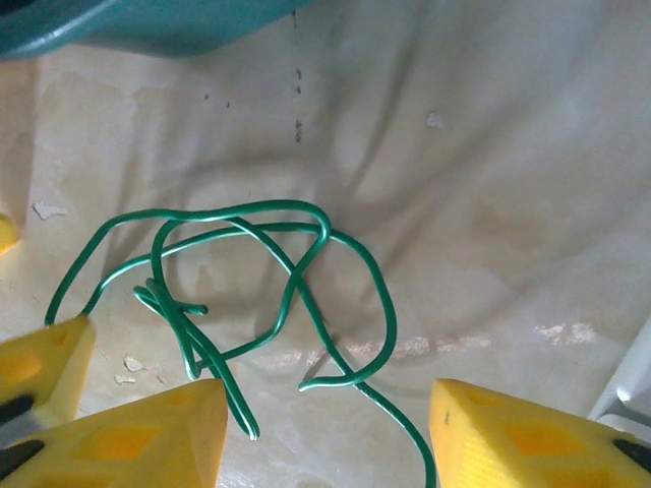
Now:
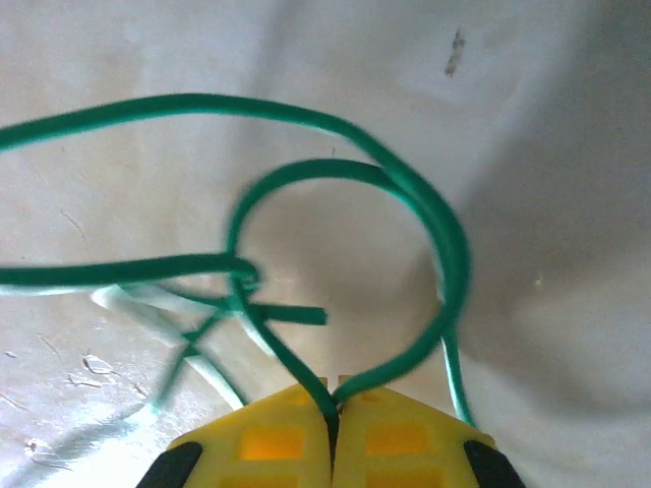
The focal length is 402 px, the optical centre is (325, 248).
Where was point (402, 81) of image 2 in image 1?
[276, 149]
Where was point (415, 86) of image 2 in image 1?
[283, 150]
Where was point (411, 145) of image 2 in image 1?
[289, 182]
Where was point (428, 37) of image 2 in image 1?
[283, 125]
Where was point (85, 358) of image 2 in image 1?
[125, 360]
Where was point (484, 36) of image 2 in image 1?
[310, 119]
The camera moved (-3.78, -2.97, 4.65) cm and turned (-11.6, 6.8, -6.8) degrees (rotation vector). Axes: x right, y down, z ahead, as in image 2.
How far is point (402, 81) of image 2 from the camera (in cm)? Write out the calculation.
Same point in image 1: (276, 149)
Lens distortion: small
Without the rotation = (276, 149) rotated by (11.6, -6.8, 6.8) degrees = (239, 45)
Disparity in x = 239 − 402 = -163 px
Pixels from centre = 239 − 325 = -86 px
Depth = (focal length × move right − pixels from centre × move ahead) / disparity = (402 × (-3.78) − (-86) × 4.65) / (-163) = (-1519.56 − (-399.9)) / (-163) = -1119.66 / (-163) = 6.9 cm
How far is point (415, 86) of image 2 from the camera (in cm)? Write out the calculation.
Same point in image 1: (283, 150)
Lens distortion: small
Without the rotation = (283, 150) rotated by (11.6, -6.8, 6.8) degrees = (247, 47)
Disparity in x = 247 − 415 = -168 px
Pixels from centre = 247 − 325 = -78 px
Depth = (focal length × move right − pixels from centre × move ahead) / disparity = (402 × (-3.78) − (-78) × 4.65) / (-168) = (-1519.56 − (-362.7)) / (-168) = -1156.86 / (-168) = 6.9 cm
